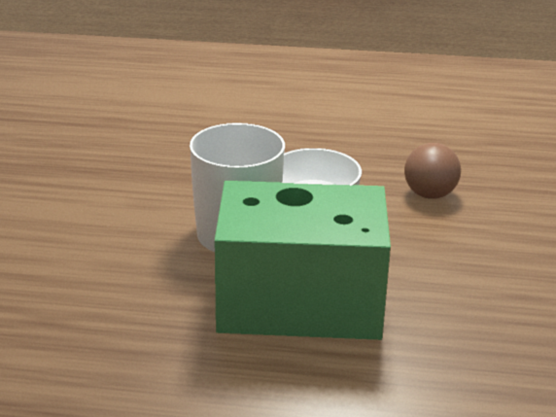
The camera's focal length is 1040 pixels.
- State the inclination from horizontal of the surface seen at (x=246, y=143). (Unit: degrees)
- 89 deg
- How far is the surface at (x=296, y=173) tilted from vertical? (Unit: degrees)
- 30 deg
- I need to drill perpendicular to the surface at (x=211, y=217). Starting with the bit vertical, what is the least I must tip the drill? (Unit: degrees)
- 87 deg
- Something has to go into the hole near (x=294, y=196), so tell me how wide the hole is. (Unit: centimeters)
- 2.4 cm
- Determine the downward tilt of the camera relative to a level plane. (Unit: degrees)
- 31 deg
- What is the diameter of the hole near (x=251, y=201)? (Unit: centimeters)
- 1.1 cm
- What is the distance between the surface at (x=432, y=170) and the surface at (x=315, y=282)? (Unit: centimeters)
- 18.7 cm
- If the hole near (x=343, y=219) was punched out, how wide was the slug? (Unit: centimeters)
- 1.2 cm
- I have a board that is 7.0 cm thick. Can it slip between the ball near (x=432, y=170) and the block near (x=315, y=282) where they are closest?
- yes
